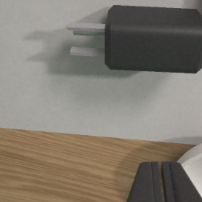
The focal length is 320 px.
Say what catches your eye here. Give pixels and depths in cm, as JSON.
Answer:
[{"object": "plug", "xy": [148, 39], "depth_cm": 14.5}]

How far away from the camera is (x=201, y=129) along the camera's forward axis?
209 mm

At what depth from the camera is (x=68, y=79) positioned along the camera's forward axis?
197mm

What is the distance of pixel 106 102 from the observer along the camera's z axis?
204 mm

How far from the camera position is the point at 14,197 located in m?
0.266

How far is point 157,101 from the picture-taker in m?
0.200

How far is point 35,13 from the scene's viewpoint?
0.578 ft

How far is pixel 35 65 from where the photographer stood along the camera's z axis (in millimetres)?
194

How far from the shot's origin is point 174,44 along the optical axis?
14.5cm
